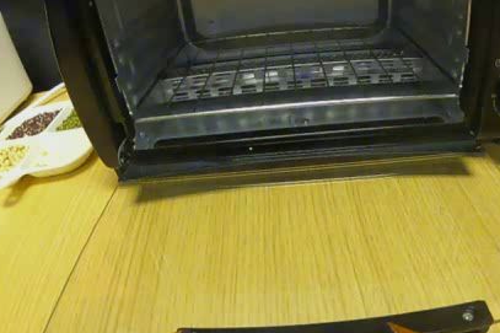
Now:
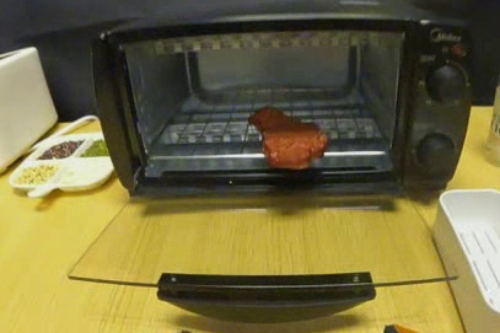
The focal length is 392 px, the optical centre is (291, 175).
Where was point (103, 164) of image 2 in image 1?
[80, 137]
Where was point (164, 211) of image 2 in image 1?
[163, 195]
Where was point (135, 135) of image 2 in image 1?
[114, 94]
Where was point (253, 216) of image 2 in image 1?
[285, 193]
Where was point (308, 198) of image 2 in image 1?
[354, 164]
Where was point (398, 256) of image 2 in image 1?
[488, 237]
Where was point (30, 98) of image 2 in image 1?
out of view
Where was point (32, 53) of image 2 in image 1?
out of view
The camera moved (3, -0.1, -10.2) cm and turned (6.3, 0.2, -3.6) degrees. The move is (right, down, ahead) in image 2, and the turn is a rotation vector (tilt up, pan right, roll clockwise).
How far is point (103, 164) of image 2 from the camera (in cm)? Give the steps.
Same point in image 1: (80, 137)
Lens distortion: too large to triangulate
Depth by eye ≈ 46.1 cm
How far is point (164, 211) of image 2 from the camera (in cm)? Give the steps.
Same point in image 1: (163, 195)
Lens distortion: too large to triangulate
Depth by eye ≈ 39.5 cm
